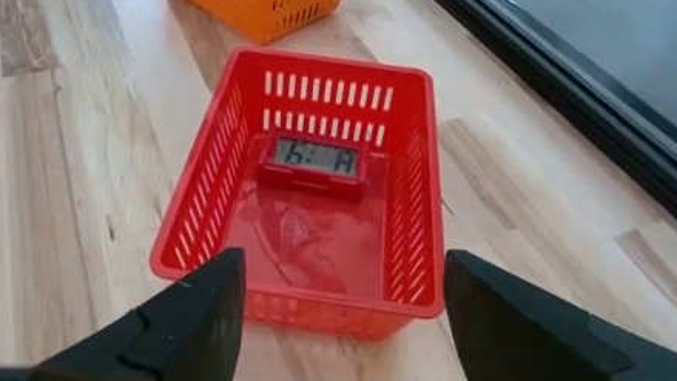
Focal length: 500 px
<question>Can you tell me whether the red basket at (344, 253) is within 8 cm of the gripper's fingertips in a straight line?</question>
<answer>no</answer>
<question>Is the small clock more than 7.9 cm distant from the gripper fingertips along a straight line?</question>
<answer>yes</answer>
